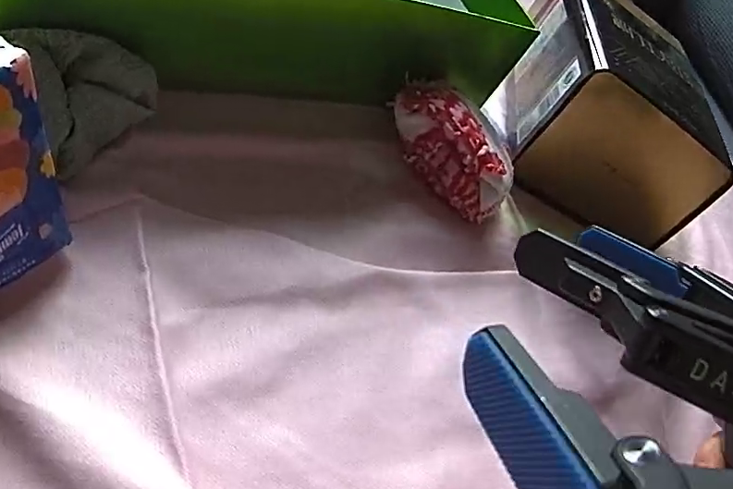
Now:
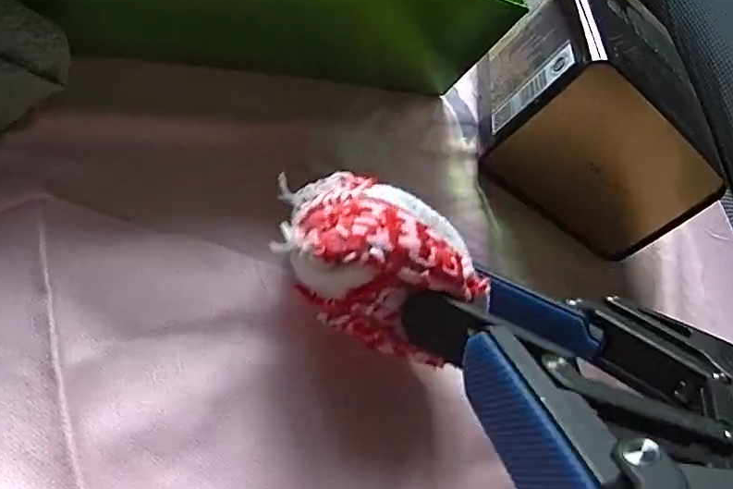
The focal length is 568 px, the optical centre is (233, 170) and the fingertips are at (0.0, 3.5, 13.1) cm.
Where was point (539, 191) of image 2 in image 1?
[562, 193]
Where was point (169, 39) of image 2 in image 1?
[237, 73]
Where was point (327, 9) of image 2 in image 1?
[366, 43]
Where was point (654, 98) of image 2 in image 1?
[657, 100]
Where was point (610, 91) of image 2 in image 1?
[616, 98]
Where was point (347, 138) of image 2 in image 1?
[391, 152]
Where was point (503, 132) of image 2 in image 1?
[526, 142]
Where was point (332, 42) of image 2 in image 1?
[373, 72]
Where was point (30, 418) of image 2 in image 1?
[131, 366]
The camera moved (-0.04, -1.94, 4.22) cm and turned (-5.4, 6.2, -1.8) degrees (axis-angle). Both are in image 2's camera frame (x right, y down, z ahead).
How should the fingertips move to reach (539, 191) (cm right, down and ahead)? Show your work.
In image 1: (562, 193)
Lens distortion: too large to triangulate
Depth: about 26.3 cm
Right of the camera: about 15.8 cm
Down from the camera: about 1.1 cm
From the fingertips = (right, down, depth) - fingertips = (15.8, 1.1, 26.3) - (0.0, 3.5, 13.1) = (15.8, -2.4, 13.2) cm
Is that point where the fingertips would close? no
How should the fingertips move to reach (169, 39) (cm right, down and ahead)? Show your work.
In image 1: (237, 73)
Lens distortion: too large to triangulate
Depth: about 20.8 cm
Right of the camera = (x - centre x) * depth / focal length = (169 - 233) * 20.8 / 568 = -2.3 cm
Down from the camera = (y - centre y) * depth / focal length = (39 - 170) * 20.8 / 568 = -4.8 cm
From the fingertips = (right, down, depth) - fingertips = (-2.3, -4.8, 20.8) - (0.0, 3.5, 13.1) = (-2.3, -8.3, 7.7) cm
Is that point where the fingertips would close? no
